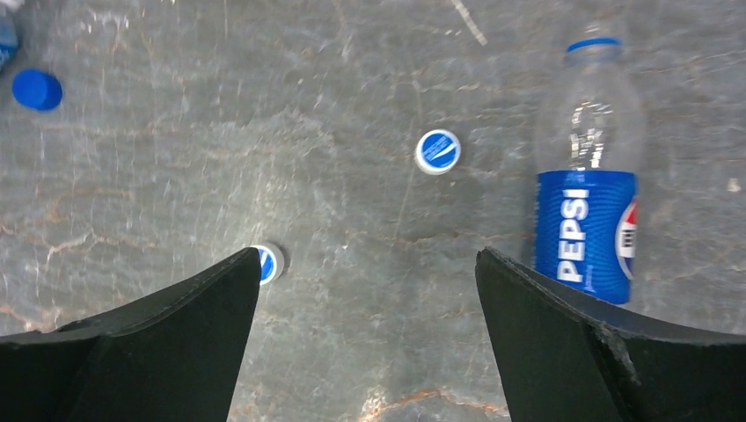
<question>Compute the lateral displacement of the bottle near [588, 138] from the center of the fingertips. Answer in a sentence.</question>
<answer>Measured sideways from the fingers, the position of the bottle near [588, 138] is 12.9cm right.</answer>
<question>How much farther forward along the gripper's axis is the blue label near [586, 202] than the fingertips? Answer in a sentence.</question>
<answer>The gripper's remaining advance to be level with the blue label near [586, 202] is 5.8cm.</answer>
<question>For alignment with the white cap near [439, 145], what lateral step should the arm take? Answer in a sentence.</question>
<answer>Compared with the fingertips, the white cap near [439, 145] sits off to the side by 4.9cm right.</answer>
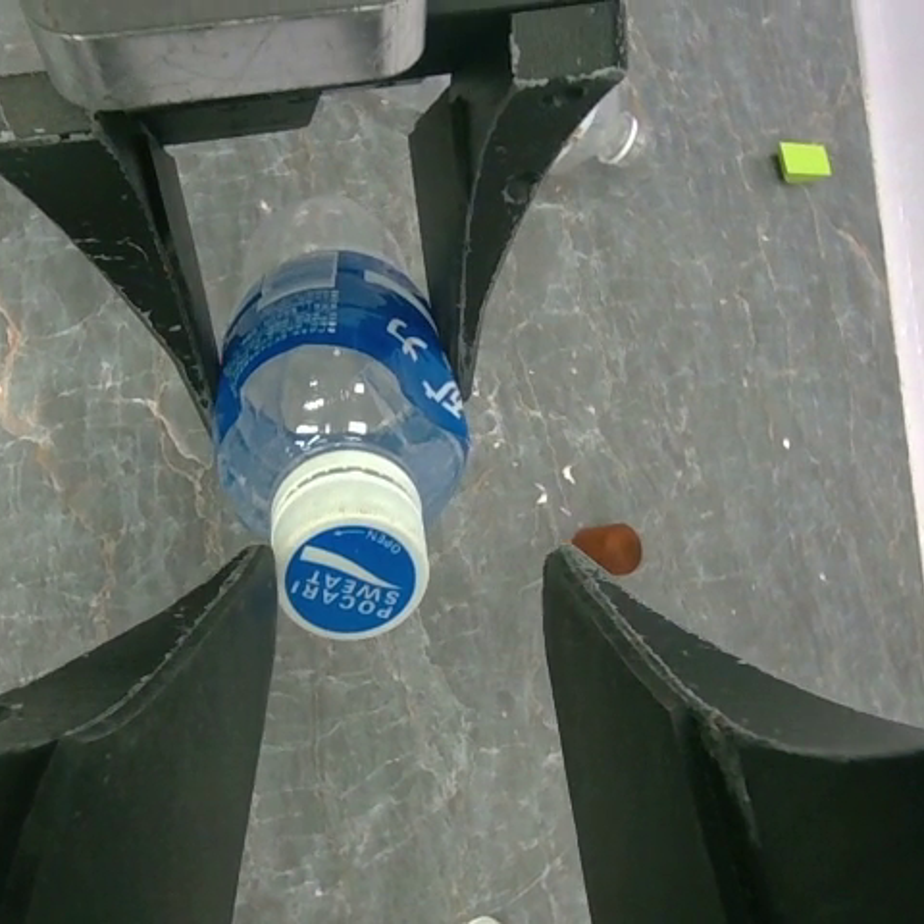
<question>Compute the lateral displacement of the bottle near [343, 437] from the center of the fingertips. Answer in a sentence.</question>
<answer>Measured sideways from the fingers, the position of the bottle near [343, 437] is 1.4cm left.</answer>
<question>How much farther forward along the gripper's axis is the bottle near [343, 437] than the fingertips? Answer in a sentence.</question>
<answer>The gripper's remaining advance to be level with the bottle near [343, 437] is 3.6cm.</answer>
<question>For alignment with the white cap near [349, 514], what lateral step should the arm take? Answer in a sentence.</question>
<answer>Compared with the fingertips, the white cap near [349, 514] sits off to the side by 1.0cm left.</answer>
